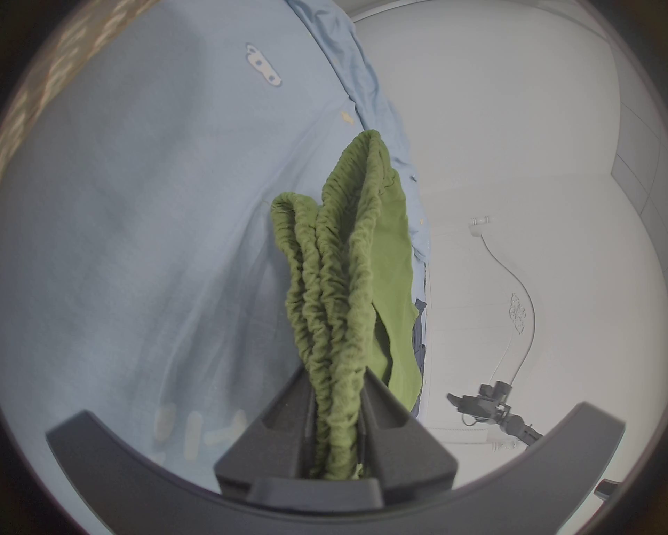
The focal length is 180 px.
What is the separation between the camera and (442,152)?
1.18 metres

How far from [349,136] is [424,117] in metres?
1.32

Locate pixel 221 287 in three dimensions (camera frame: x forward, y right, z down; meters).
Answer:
(0.074, -0.050, 0.009)

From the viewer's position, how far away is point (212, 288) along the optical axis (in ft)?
0.23

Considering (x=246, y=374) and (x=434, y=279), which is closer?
(x=246, y=374)

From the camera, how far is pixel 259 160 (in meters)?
0.10

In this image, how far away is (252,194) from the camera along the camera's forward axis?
0.09 m

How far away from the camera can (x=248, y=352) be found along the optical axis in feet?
0.27

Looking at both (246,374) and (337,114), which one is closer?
(246,374)

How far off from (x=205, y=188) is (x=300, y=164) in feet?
0.29

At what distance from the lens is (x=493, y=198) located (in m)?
1.11

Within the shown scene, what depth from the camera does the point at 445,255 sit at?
110.2 cm

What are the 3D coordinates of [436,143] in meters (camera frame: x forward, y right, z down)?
(1.128, 0.811, -0.980)

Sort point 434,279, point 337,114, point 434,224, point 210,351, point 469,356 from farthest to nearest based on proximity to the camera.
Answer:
point 434,224, point 434,279, point 469,356, point 337,114, point 210,351

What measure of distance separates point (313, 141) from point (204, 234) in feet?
0.47

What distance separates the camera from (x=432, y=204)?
144.1cm

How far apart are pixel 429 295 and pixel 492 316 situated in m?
0.40

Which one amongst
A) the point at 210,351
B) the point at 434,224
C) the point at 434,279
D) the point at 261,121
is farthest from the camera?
the point at 434,224

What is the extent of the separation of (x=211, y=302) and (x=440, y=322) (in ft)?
3.70

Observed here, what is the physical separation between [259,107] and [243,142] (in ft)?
0.14

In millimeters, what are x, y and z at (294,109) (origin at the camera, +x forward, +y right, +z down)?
(132, -36, -145)

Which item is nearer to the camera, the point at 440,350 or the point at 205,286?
the point at 205,286

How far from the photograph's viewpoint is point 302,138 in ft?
0.46
